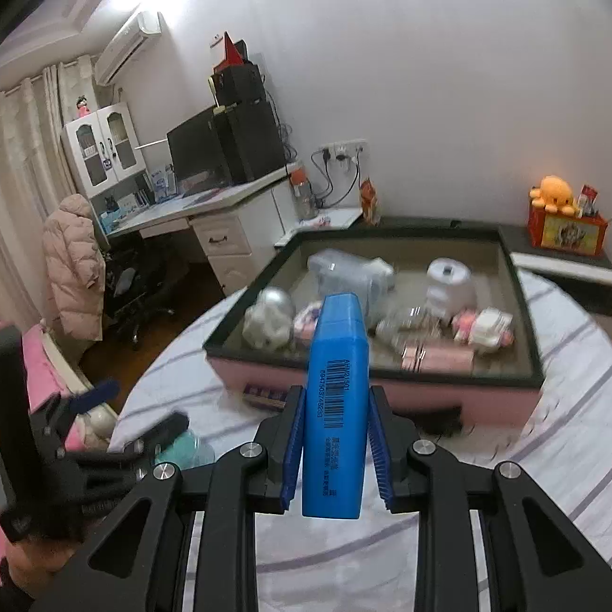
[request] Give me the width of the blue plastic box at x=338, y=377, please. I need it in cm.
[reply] Maybe 2.4 cm.
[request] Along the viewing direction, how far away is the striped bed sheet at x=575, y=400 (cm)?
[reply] About 17.8 cm from the camera.
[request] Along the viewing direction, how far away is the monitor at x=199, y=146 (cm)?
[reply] Approximately 127.4 cm.
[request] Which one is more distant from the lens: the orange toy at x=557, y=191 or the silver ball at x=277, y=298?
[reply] That's the orange toy.
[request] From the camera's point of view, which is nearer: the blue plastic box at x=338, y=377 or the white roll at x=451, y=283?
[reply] The blue plastic box, it seems.
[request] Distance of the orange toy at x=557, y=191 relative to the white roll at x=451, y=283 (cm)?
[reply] Best guess: 96.9 cm.
